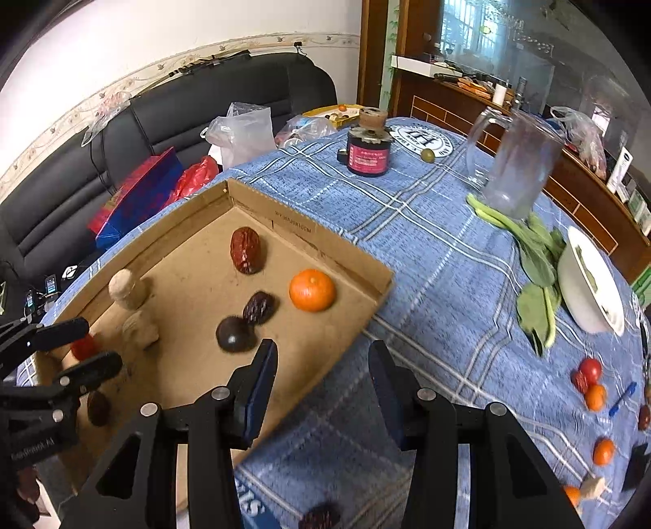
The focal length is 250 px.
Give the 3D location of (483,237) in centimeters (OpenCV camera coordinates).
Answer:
(19.1, -5.0, 24.6)

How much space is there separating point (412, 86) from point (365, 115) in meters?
0.882

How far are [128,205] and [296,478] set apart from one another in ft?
2.217

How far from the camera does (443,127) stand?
0.748 m

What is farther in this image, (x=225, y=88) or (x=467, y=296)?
(x=225, y=88)

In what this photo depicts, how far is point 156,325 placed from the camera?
0.177 m

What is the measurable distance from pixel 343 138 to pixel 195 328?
0.341m

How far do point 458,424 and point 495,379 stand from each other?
137 millimetres

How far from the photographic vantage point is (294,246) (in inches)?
8.92

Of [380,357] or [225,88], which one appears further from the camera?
[225,88]

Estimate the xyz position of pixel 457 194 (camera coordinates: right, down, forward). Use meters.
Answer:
(0.187, -0.119, 0.294)

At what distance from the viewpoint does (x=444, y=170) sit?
322mm

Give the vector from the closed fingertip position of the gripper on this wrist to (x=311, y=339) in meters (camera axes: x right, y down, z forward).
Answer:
(-0.009, 0.006, 0.048)

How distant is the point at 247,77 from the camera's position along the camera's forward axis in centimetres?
73.9

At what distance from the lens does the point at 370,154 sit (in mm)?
275

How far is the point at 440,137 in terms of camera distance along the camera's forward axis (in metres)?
0.379

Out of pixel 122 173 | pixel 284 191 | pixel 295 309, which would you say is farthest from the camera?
pixel 122 173

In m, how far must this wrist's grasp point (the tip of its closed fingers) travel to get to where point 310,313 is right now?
0.061

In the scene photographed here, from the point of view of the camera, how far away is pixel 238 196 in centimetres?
24.1

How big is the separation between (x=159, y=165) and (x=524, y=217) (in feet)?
2.580

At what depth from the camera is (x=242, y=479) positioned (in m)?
0.119

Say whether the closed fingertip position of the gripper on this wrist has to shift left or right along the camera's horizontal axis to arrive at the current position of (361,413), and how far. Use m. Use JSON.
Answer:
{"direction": "right", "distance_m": 0.025}

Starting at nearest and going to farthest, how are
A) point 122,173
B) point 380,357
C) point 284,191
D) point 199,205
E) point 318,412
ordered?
1. point 380,357
2. point 318,412
3. point 199,205
4. point 284,191
5. point 122,173

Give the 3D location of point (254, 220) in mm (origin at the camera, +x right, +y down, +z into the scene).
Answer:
(-70, -62, 249)

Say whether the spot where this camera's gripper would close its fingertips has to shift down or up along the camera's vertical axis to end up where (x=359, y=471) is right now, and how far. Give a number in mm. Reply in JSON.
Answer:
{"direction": "down", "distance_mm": 85}

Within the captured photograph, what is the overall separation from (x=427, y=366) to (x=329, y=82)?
1.291m

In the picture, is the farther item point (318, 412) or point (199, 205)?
point (199, 205)
